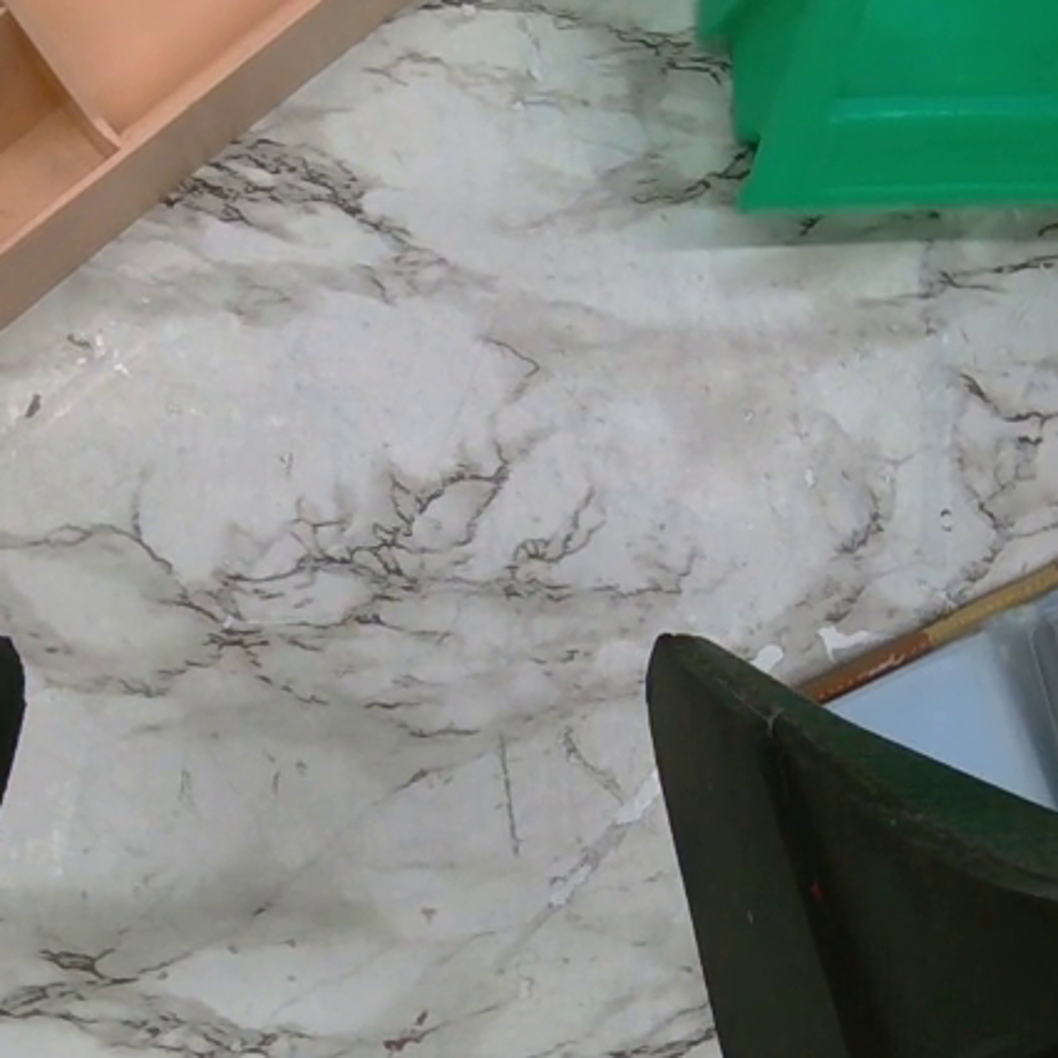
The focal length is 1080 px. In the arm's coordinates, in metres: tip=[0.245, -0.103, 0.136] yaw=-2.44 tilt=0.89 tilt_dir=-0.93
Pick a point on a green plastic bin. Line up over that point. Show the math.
Green plastic bin: at (987, 58)
Spot straight below the gripper: (315, 601)
Error right in the image ≈ 0.179 m
Error up in the image ≈ 0.145 m
Image right, in the arm's axes = (cos(yaw), sin(yaw)) = (cos(-2.44), sin(-2.44)) = (-0.764, -0.645)
Image up, in the arm's axes = (-sin(yaw), cos(yaw)) = (0.645, -0.764)
Move = error right × image right + error up × image up = 0.179 × (-0.764, -0.645) + 0.145 × (0.645, -0.764) = (-0.043, -0.226) m
New position = tip + move = (0.245, -0.103) + (-0.043, -0.226) = (0.202, -0.329) m
Length of the move = √((-0.043)² + (-0.226)²) = 0.230 m
Lined up before the move (within 0.02 m)? 0.230 ≥ 0.02, so no
